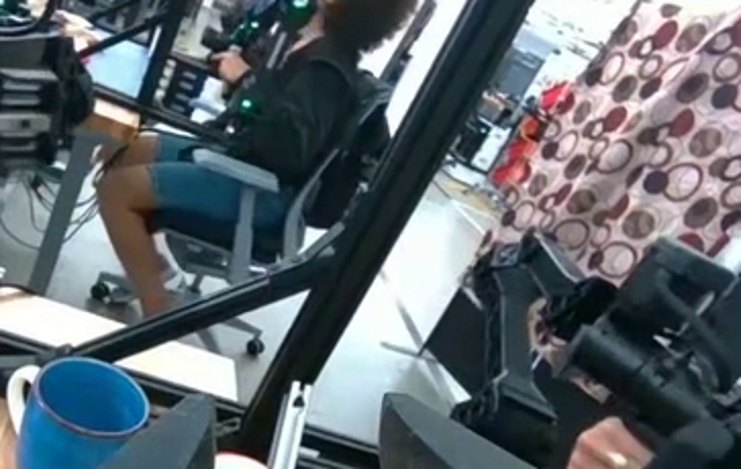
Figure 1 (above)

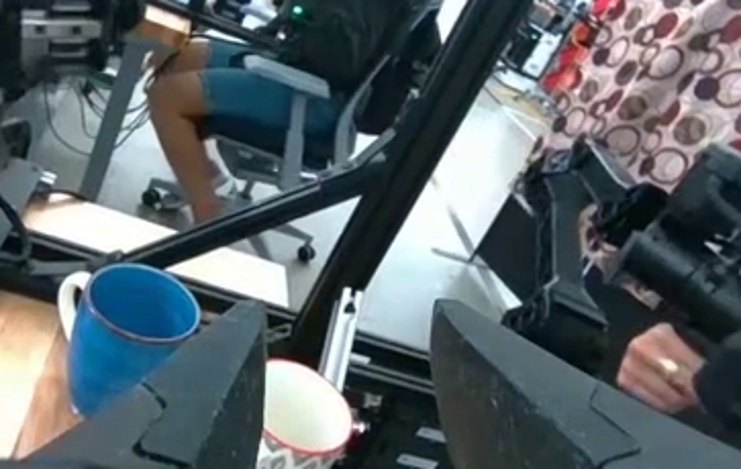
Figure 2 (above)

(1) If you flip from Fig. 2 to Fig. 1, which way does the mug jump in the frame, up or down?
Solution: down
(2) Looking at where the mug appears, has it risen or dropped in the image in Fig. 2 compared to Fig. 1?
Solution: risen
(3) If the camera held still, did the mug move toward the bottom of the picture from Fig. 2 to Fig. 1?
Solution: yes
